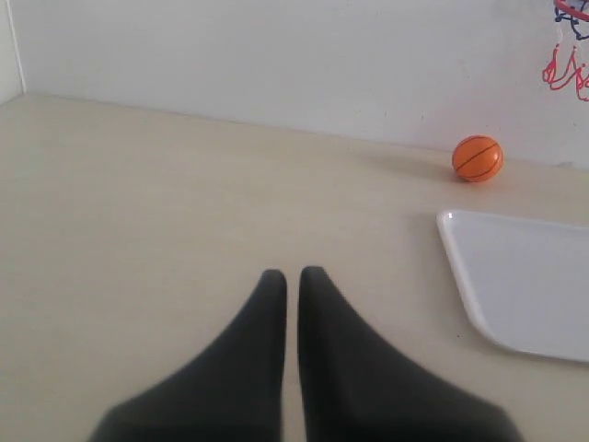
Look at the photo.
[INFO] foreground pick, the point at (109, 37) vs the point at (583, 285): point at (583, 285)
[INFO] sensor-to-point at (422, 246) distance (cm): 47.0
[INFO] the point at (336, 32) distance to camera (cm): 61.5
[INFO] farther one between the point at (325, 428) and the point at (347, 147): point at (347, 147)
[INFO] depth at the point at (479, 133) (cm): 66.9
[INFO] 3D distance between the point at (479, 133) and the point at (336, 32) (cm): 25.7
